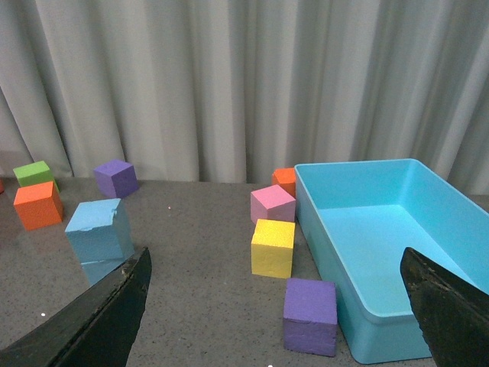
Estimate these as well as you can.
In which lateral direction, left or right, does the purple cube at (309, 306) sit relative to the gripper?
Right

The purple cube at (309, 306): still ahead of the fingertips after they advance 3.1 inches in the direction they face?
Yes

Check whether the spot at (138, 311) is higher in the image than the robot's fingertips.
No

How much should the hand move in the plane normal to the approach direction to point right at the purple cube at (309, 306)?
Right by 2.5 inches and down by 8.5 inches

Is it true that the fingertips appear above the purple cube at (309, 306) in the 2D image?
Yes

